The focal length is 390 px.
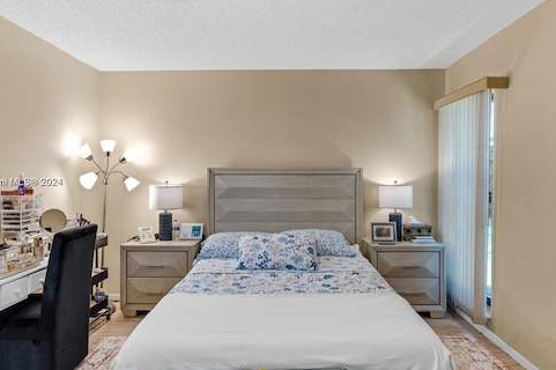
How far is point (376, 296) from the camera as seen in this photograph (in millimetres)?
2426

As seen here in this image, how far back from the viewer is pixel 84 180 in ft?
12.6

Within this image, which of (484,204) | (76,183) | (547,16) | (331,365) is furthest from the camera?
(76,183)

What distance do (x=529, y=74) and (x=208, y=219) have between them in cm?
310

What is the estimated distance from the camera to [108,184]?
14.1 feet

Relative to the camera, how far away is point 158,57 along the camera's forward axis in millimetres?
3751

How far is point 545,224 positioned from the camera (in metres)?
2.57

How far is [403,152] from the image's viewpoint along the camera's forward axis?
164 inches

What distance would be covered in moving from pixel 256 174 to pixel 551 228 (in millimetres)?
2601

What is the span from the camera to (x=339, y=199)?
13.3 feet

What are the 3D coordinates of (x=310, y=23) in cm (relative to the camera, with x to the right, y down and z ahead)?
(24, -121, 289)

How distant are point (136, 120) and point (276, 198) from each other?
1755 millimetres

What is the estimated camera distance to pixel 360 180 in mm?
4025

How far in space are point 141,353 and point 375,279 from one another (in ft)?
5.55

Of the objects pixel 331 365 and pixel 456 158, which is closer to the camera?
pixel 331 365

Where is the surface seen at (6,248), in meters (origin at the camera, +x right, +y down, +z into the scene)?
(-1.84, 0.43, 2.67)

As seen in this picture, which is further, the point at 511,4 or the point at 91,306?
the point at 91,306

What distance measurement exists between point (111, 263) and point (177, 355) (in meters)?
2.87

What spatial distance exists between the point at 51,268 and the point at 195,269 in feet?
3.42

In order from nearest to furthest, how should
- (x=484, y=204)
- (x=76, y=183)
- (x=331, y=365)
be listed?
(x=331, y=365), (x=484, y=204), (x=76, y=183)

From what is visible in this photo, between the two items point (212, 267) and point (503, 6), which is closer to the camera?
point (503, 6)

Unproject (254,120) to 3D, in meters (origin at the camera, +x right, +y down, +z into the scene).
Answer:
(-0.25, -0.69, 4.20)

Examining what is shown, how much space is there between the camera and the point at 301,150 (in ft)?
13.7
